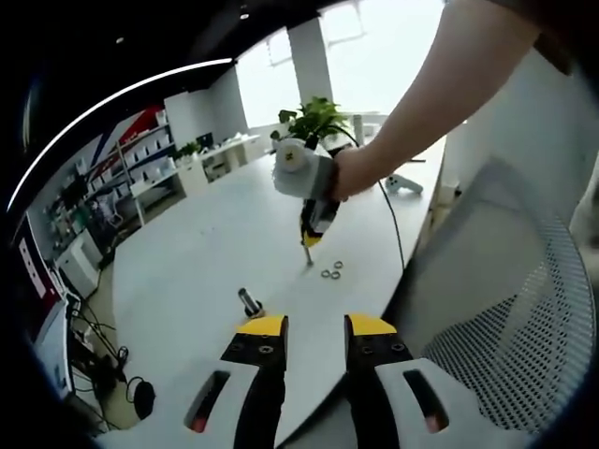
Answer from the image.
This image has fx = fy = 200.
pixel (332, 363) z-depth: 0.24 metres.
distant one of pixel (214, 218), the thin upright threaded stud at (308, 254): Pixel (214, 218).
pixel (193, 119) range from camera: 4.26 metres.
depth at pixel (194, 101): 4.09 metres.
